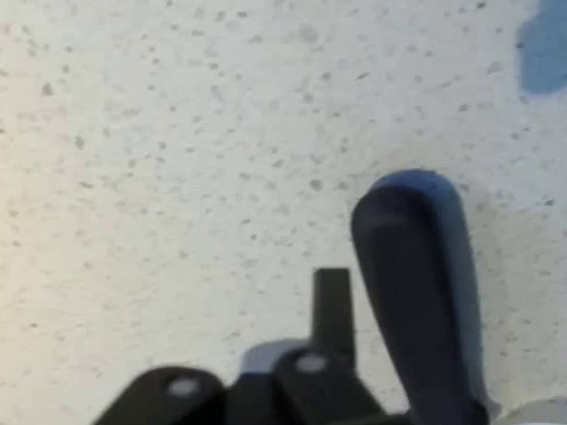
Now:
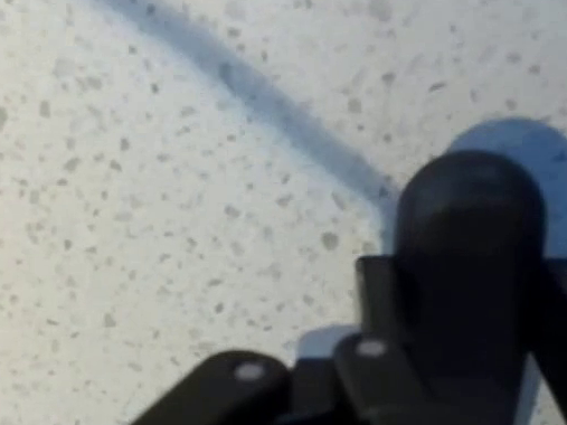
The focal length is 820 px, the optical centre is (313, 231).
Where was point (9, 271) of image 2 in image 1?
[111, 232]
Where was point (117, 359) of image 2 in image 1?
[194, 276]
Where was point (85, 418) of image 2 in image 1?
[183, 314]
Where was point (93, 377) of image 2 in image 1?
[181, 288]
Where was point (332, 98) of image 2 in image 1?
[291, 95]
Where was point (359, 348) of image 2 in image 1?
on the gripper
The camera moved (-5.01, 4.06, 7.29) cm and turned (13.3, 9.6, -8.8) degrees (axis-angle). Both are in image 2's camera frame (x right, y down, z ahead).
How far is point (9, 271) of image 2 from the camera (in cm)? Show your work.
Match in image 1: (111, 232)
Lens distortion: small
With the camera's turn undone = (111, 232) rotated by (-13.3, -9.6, 8.8) degrees = (-62, 386)
Parallax in y = 386 - 271 = 115 px
Pixels from centre = 386 - 231 = 155 px
Depth = (focal length · move down - pixels from centre · move ahead) / parallax = (820 · 4.06 - 155 · 7.29) / 115 = (3329.2 - 1129.95) / 115 = 2199.25 / 115 = 19.1 cm
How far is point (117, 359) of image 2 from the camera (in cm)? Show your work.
Match in image 1: (194, 276)
Lens distortion: small
With the camera's turn undone = (194, 276) rotated by (-13.3, -9.6, 8.8) degrees = (20, 447)
Parallax in x = 20 - 117 = -97 px
Pixels from centre = 20 - 313 = -293 px
Depth = (focal length · move right - pixels from centre · move ahead) / parallax = (820 · (-5.01) - (-293) · 7.29) / (-97) = (-4108.2 - (-2135.97)) / (-97) = -1972.23 / (-97) = 20.3 cm
